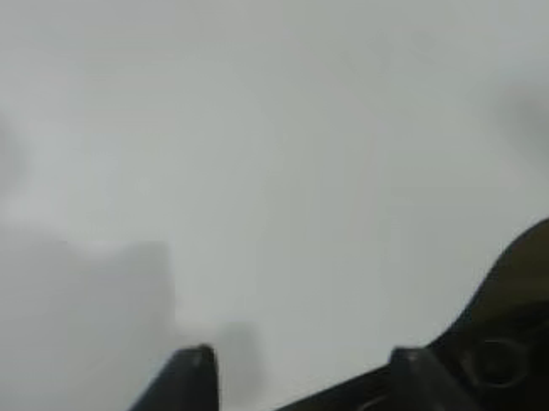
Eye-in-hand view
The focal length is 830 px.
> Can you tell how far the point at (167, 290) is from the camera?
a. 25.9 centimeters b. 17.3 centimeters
a
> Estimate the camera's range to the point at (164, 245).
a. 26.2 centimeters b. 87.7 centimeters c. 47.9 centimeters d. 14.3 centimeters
a
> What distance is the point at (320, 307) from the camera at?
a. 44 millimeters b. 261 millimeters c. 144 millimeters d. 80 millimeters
b
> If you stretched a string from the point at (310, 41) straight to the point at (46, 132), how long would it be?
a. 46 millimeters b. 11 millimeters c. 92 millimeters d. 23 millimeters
c
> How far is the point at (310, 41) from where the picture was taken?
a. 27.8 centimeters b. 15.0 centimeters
a
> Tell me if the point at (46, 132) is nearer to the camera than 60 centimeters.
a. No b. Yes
b
